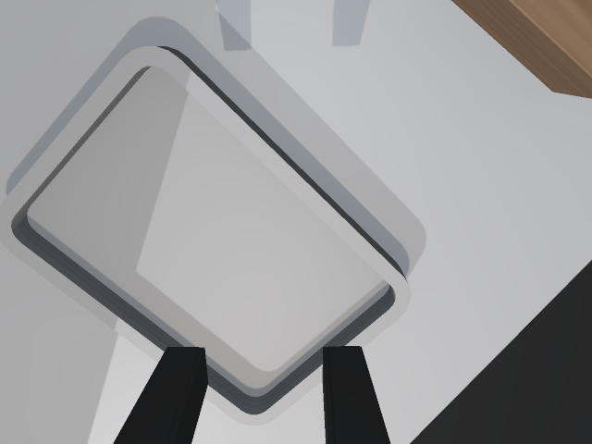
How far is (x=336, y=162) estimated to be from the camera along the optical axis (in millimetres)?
207

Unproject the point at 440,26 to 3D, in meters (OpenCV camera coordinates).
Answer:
(0.058, -0.078, 0.189)

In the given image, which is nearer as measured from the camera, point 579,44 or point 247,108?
point 579,44

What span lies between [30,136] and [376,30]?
15.1 centimetres

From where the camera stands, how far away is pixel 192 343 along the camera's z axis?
23.5 cm

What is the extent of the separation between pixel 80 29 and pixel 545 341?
3.581 feet

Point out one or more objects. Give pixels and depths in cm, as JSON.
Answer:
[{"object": "tray", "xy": [200, 237], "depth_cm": 21.5}]

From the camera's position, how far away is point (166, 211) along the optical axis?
21.1 centimetres

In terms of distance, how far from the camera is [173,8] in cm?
18.5

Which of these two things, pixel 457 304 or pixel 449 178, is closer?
pixel 449 178

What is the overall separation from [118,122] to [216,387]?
0.432ft

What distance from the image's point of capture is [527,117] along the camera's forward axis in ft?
0.66

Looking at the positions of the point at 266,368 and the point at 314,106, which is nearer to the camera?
the point at 314,106

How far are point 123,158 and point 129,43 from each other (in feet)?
0.15

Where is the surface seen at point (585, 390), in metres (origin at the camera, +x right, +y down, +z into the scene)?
(0.650, 0.380, 1.068)

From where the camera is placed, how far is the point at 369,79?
0.20m

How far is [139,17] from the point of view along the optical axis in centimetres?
18.6

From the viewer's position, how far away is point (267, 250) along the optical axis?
0.22 m
